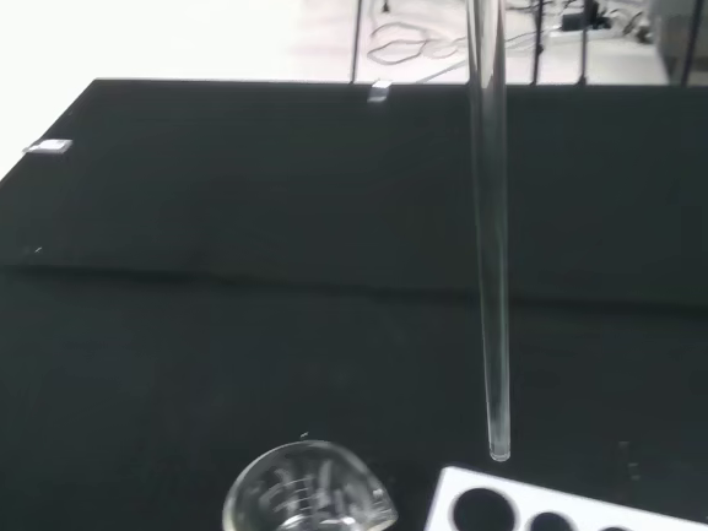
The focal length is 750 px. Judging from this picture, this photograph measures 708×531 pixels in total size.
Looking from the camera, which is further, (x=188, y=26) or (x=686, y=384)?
(x=188, y=26)

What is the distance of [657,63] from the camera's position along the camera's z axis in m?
2.33

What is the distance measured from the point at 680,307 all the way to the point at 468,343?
0.16m

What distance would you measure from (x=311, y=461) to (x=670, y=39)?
82.83 inches

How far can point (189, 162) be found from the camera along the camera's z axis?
2.474ft

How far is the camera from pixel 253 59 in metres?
2.58

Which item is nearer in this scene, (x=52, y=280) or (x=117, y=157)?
(x=52, y=280)

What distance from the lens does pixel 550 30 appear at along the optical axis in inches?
99.10

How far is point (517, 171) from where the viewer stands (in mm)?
699

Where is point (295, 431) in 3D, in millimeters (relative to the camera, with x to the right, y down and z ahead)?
(-39, 110, 496)

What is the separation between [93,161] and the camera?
767 mm

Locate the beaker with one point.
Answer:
(306, 510)

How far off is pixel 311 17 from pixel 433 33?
47.7 cm

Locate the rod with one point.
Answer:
(490, 217)

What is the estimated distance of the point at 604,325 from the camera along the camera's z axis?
544mm

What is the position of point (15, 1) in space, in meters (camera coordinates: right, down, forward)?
(-1.364, -1.067, 3.083)

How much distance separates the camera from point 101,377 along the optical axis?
0.55 meters

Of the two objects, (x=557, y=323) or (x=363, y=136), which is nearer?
(x=557, y=323)

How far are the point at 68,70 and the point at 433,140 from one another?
7.134ft
